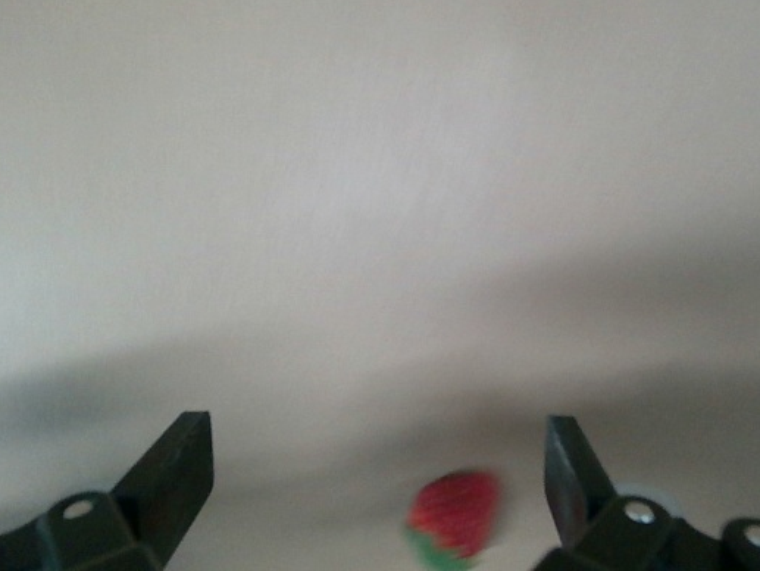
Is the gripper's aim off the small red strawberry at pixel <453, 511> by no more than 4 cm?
nope
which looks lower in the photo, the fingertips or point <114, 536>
point <114, 536>
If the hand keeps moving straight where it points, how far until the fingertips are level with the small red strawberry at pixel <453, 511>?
57 mm
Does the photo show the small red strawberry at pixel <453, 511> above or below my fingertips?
below
